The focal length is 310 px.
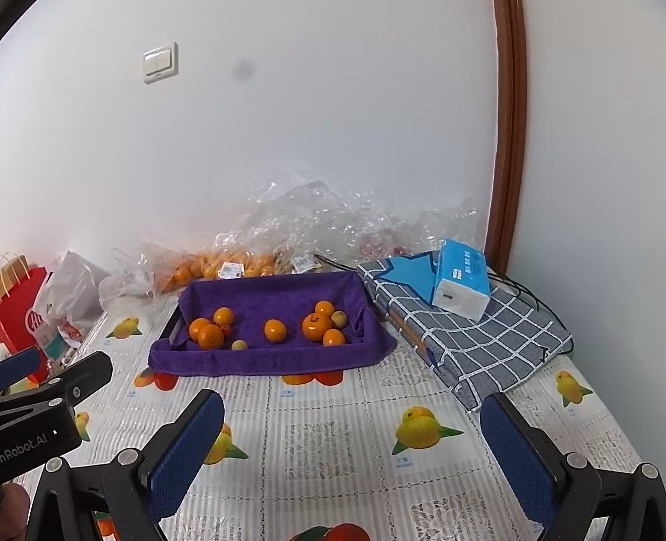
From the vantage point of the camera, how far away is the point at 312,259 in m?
0.623

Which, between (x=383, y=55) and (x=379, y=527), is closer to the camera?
(x=379, y=527)

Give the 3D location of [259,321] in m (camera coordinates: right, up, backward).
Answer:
(-0.124, -0.083, -0.500)

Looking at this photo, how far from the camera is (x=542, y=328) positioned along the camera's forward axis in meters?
0.399

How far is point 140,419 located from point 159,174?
544 millimetres

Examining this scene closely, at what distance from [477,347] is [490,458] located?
6.74 inches

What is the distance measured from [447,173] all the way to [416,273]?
295 millimetres

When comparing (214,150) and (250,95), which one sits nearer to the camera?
(250,95)

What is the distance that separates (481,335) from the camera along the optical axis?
16.66 inches

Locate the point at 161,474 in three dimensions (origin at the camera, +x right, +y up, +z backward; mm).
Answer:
(-48, -53, -59)

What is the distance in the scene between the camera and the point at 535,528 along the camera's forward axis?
0.546 feet

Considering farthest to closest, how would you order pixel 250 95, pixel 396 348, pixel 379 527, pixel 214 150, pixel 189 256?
pixel 189 256 > pixel 214 150 > pixel 250 95 > pixel 396 348 > pixel 379 527

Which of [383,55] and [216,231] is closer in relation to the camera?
[383,55]

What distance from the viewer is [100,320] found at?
20.58 inches

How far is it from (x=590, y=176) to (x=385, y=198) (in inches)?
17.94

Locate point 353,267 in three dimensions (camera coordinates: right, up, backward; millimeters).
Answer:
(41, 6, -601)

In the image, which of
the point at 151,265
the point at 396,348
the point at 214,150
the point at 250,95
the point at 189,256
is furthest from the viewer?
the point at 189,256

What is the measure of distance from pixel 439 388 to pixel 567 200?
0.466 m

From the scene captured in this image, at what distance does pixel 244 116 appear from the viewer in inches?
23.24

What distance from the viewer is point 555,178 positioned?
0.499 metres

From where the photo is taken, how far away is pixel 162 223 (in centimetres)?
67.3

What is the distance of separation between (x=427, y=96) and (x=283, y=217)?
42.9cm

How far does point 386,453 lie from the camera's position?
0.922 feet
